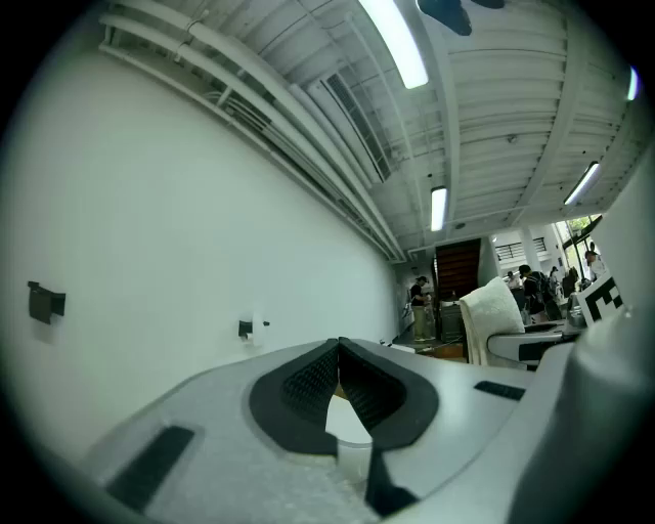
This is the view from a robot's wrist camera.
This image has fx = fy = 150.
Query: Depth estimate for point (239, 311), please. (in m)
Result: 0.86 meters
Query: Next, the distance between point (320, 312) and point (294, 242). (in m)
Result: 0.75 meters
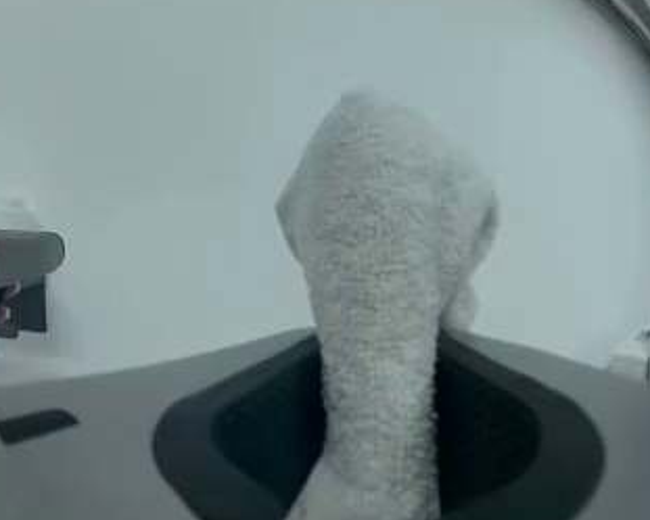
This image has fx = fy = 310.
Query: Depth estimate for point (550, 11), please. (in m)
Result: 0.85 meters
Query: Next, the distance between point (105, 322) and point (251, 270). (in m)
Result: 0.25 meters
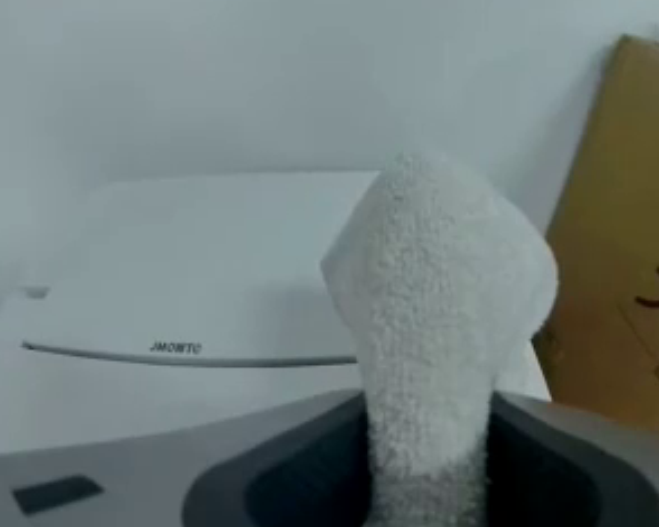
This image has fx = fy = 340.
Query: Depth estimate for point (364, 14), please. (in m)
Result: 0.31 meters
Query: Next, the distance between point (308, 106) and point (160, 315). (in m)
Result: 0.29 meters
